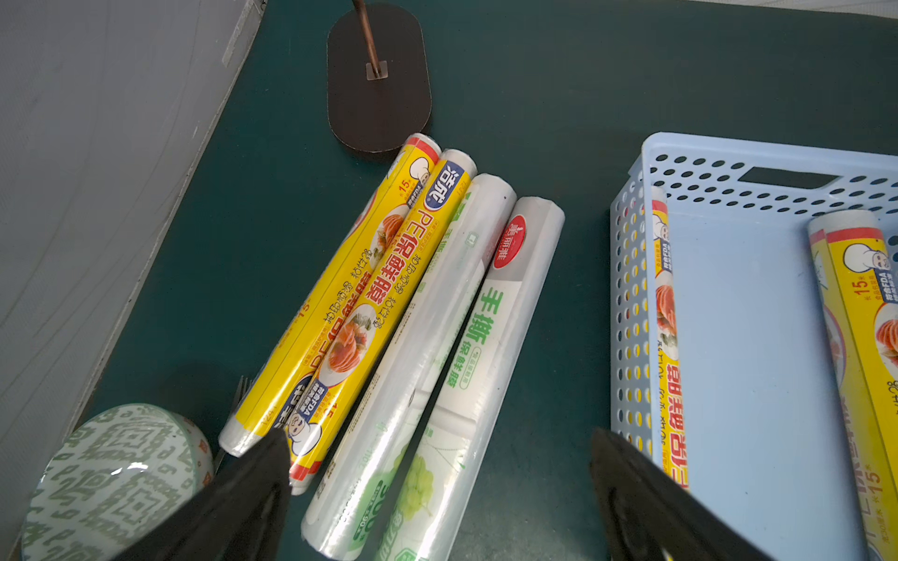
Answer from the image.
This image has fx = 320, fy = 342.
<question>The gripper should point straight at the slim white cylindrical plastic-wrap roll at <425, 521>. How far must it move in each in-plane direction? Roughly is fine.</question>
<answer>0.01 m to the left; 0.15 m down</answer>
<question>Does reaching the basket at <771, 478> mean moving the hand left or right?</question>
<answer>right</answer>
<question>Straight-line distance, gripper fingertips to the yellow-labelled cylindrical plastic-wrap roll at <372, 320>? Roughly is fine.</question>
<answer>~0.18 m</answer>
<question>To point my fingers straight at the basket, up or down in my image?</question>
<answer>down</answer>
<question>How far should the end effector advance along its axis to be level with the slim white cylindrical plastic-wrap roll at <425, 521>? Roughly is fine.</question>
<answer>~0.06 m</answer>
